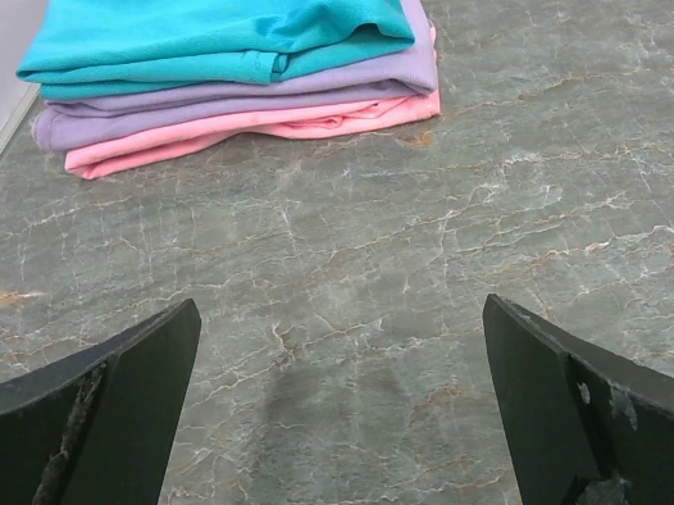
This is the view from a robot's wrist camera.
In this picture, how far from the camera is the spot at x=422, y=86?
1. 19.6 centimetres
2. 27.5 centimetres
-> 2
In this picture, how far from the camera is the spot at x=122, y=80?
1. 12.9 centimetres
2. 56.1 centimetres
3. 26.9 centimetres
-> 3
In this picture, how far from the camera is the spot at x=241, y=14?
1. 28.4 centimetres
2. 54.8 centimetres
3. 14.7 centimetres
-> 1
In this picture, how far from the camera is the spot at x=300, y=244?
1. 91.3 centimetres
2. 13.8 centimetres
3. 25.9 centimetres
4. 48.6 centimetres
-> 3
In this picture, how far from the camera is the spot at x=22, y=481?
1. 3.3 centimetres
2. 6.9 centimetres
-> 2
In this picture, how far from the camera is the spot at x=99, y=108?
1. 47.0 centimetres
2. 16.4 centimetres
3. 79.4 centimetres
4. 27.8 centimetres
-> 4
